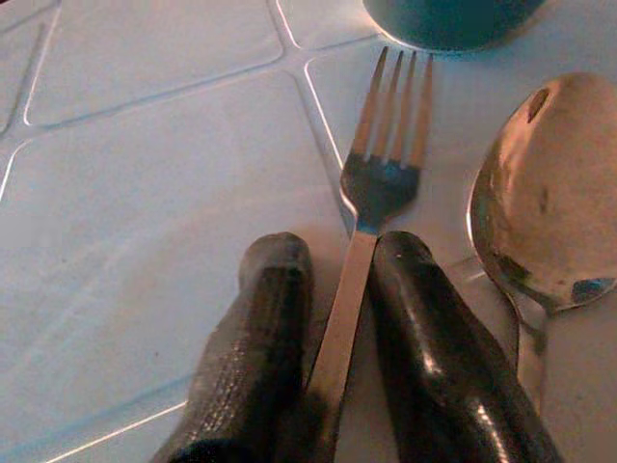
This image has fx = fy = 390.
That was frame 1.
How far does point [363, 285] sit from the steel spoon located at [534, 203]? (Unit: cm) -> About 5.3 cm apart.
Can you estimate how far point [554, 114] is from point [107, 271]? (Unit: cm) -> I'd say 13.9 cm.
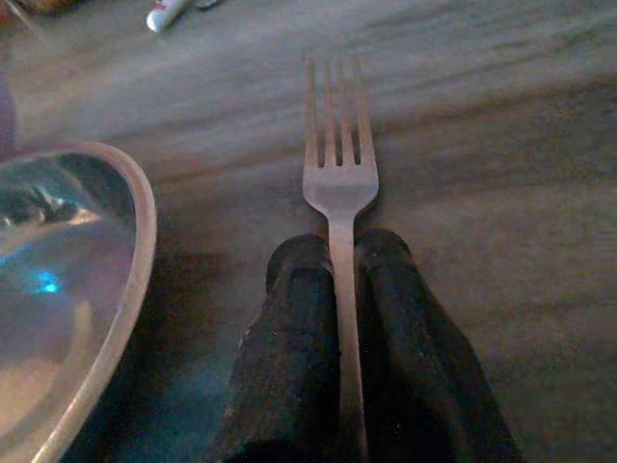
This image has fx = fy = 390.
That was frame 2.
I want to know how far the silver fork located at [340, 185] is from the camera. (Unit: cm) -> I'd estimate 11.6 cm.
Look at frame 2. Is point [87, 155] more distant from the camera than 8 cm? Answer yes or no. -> Yes.
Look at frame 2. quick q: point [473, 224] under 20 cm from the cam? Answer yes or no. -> Yes.
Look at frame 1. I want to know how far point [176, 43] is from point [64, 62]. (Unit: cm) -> Somewhere around 4.6 cm.
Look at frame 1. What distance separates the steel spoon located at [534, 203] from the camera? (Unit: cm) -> Roughly 10.2 cm from the viewpoint.
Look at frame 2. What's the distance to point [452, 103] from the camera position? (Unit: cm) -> About 12.0 cm from the camera.
